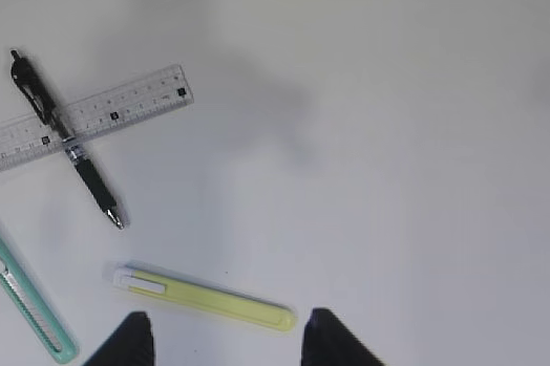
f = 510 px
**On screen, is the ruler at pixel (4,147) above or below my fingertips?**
Above.

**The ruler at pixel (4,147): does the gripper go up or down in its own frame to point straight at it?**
Down.

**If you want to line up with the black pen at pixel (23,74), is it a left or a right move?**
Left.

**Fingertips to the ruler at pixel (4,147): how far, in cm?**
29.1 centimeters.

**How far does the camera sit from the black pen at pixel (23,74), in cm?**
36.2 centimeters.

